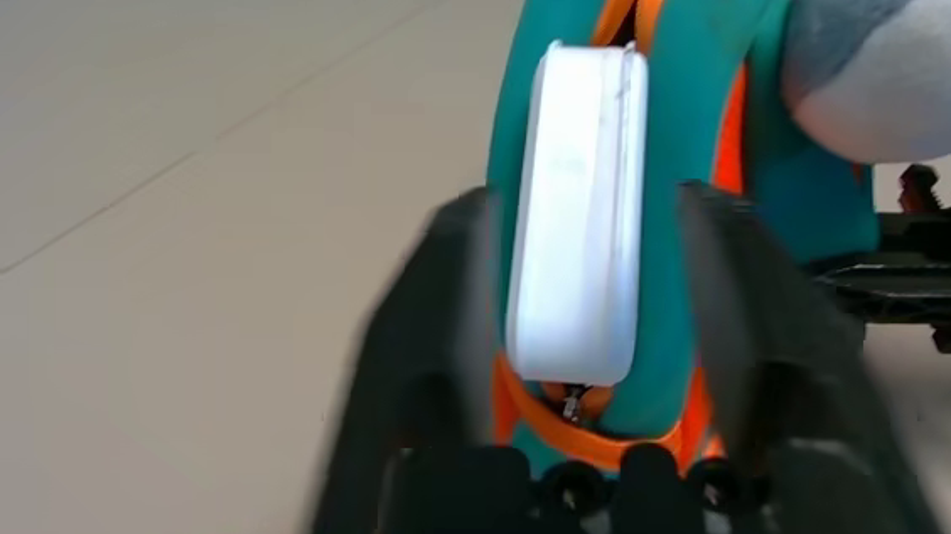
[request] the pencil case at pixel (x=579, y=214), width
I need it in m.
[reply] 0.027 meters
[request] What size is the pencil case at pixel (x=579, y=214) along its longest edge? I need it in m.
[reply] 0.087 meters
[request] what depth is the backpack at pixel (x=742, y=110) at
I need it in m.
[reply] 0.198 meters
